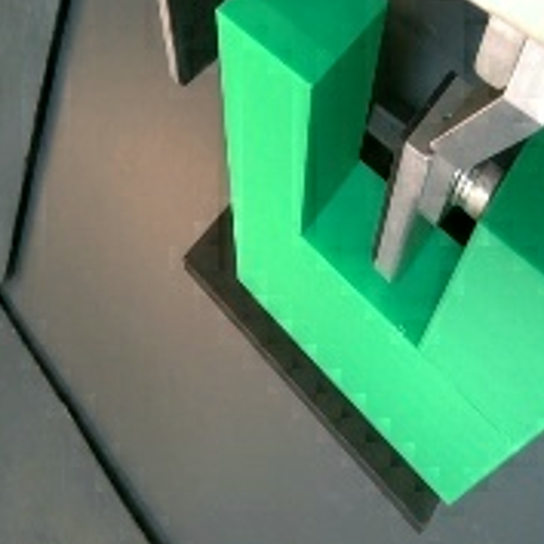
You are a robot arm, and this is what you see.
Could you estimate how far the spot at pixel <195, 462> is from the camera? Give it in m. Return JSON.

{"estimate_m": 0.269}

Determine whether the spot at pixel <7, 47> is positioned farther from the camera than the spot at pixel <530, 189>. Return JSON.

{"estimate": true}

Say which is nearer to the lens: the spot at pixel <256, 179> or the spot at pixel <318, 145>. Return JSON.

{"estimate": "spot at pixel <318, 145>"}

